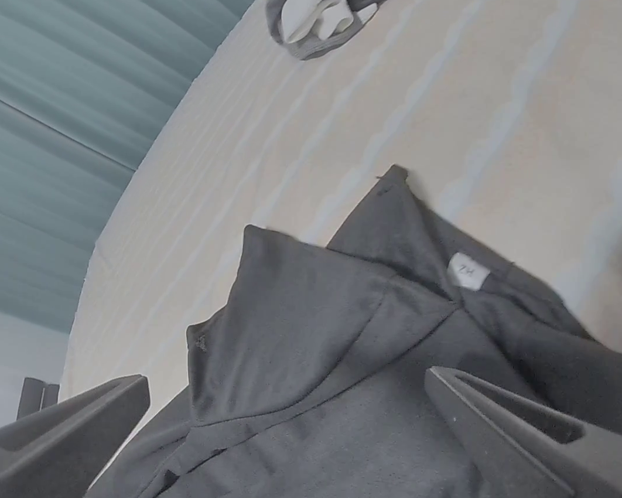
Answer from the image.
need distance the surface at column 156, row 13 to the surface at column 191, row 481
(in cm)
162.6 cm
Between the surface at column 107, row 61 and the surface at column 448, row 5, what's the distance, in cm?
153.5 cm
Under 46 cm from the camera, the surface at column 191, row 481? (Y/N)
Y
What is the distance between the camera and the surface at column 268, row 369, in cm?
18.9 cm
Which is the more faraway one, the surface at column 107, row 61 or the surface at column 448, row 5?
The surface at column 107, row 61
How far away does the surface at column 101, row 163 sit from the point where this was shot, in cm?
136.5 cm
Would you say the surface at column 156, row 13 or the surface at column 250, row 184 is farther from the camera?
The surface at column 156, row 13
